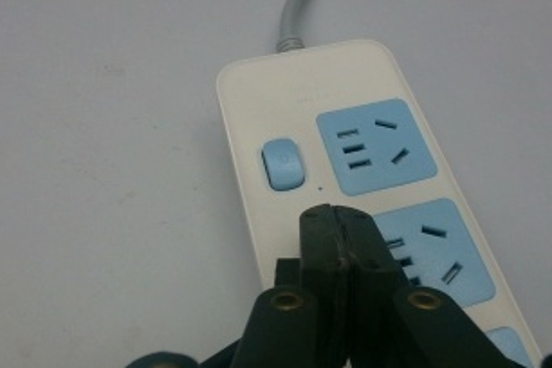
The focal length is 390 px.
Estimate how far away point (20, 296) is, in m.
0.139
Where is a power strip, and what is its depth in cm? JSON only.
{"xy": [332, 139], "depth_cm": 13.5}
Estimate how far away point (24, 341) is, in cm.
13.3
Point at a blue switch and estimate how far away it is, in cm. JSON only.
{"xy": [282, 159], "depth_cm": 12.9}
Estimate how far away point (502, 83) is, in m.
0.188
